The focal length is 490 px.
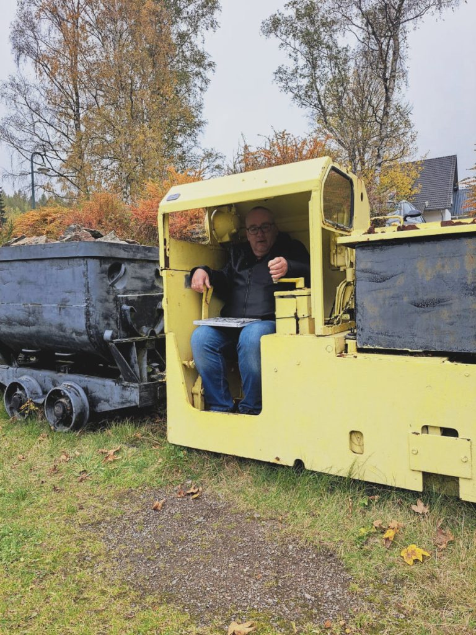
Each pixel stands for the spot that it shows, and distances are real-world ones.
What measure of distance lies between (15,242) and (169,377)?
108 inches

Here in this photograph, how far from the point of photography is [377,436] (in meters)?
2.50

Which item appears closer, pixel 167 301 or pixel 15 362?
pixel 167 301

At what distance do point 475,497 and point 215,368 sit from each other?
166 cm

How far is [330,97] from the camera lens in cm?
1842

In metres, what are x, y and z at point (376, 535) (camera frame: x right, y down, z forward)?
(0.67, 1.06, 2.38)

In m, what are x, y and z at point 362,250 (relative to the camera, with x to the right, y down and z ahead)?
(0.64, -0.35, 2.54)

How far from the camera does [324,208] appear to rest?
9.05 feet

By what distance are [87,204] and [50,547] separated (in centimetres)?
1130

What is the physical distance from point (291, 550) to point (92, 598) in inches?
35.8

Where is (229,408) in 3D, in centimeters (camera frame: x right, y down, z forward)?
(-6, 60, 326)

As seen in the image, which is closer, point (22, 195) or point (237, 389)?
point (237, 389)

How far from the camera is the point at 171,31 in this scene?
21.2m

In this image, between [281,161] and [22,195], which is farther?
[22,195]

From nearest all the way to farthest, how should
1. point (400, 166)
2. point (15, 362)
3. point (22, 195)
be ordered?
point (15, 362), point (400, 166), point (22, 195)

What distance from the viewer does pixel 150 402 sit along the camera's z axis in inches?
148

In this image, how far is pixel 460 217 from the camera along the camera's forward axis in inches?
111

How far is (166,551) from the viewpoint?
240cm

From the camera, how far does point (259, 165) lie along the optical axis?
1208cm

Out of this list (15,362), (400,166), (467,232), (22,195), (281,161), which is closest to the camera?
(467,232)

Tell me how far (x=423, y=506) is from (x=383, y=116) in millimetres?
16269

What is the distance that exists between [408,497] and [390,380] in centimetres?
64

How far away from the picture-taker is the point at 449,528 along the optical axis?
2340mm
